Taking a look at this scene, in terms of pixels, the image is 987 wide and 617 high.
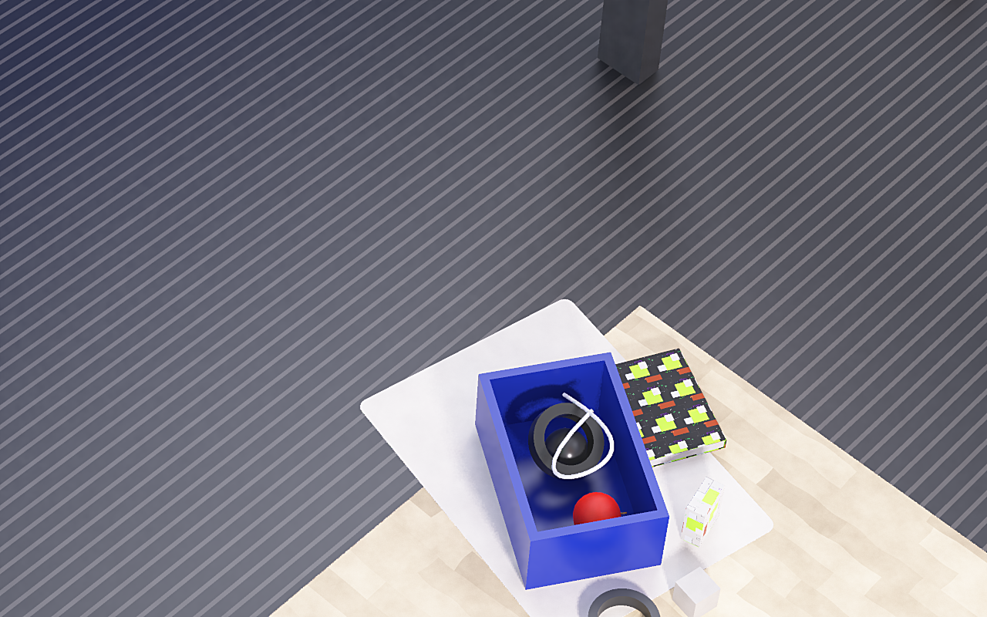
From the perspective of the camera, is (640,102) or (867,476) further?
(640,102)

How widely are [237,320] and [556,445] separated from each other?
1357mm

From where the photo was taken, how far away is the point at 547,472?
3540 millimetres

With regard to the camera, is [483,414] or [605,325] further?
[605,325]

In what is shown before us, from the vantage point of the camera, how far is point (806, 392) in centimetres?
472.5

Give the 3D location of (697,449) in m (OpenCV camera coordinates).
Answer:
(0.301, 0.207, 3.633)

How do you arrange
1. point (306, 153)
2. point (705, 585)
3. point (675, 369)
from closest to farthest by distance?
point (705, 585) < point (675, 369) < point (306, 153)

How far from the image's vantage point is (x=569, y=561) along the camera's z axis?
3447 millimetres

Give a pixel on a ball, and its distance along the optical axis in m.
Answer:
[570,447], 3.559 m

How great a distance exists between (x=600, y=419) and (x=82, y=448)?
4.576 feet

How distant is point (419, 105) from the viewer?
5172 mm

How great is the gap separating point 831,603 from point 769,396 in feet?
4.117

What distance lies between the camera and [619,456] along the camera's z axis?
3.599m

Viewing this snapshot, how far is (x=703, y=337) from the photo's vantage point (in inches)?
189.01

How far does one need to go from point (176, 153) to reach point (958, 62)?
66.58 inches

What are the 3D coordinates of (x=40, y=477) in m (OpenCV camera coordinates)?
(-0.830, 0.310, 4.512)

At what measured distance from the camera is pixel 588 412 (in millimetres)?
3532

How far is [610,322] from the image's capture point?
4814 millimetres
